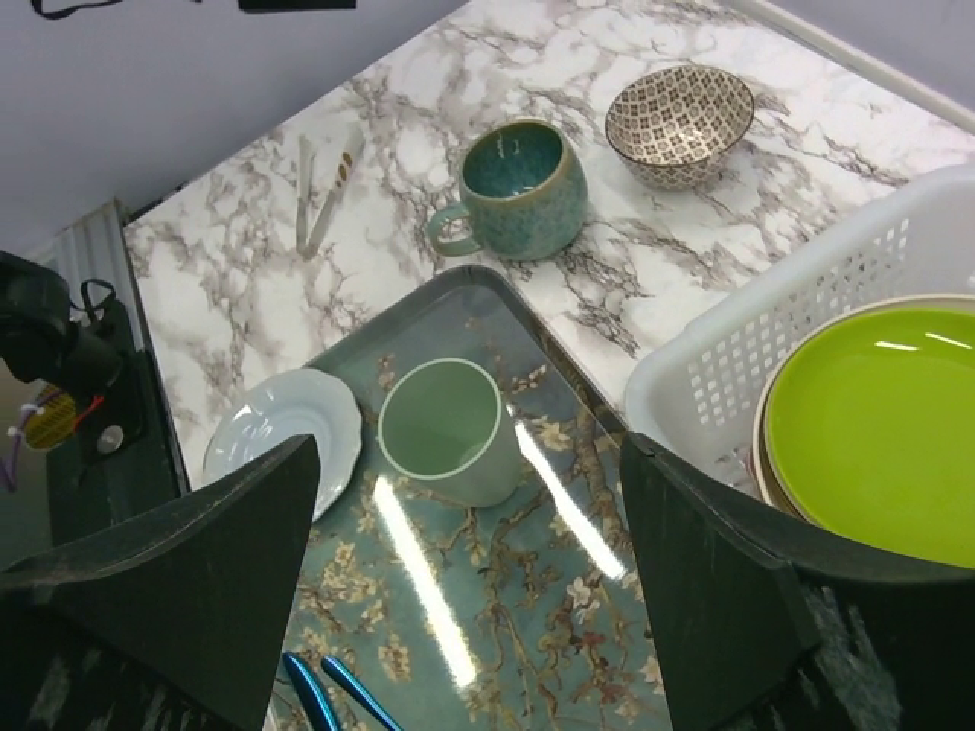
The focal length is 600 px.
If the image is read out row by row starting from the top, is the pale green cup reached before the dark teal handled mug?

No.

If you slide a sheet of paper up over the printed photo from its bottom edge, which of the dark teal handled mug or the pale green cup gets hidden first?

The pale green cup.

